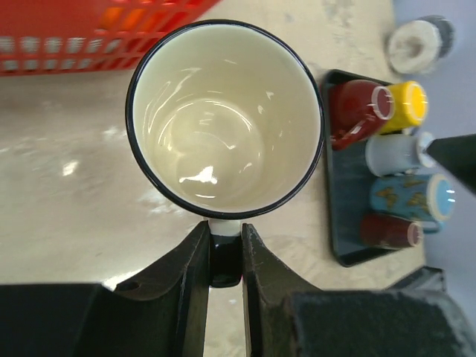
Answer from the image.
Q: For the slowest grab of the black tray at 351,180, should the gripper parked at the left or right edge of the picture be used?
(a) right
(b) left
A: b
Q: Which image direction, left or right, takes a centred tool away from the dark red mug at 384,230?
(a) right
(b) left
A: b
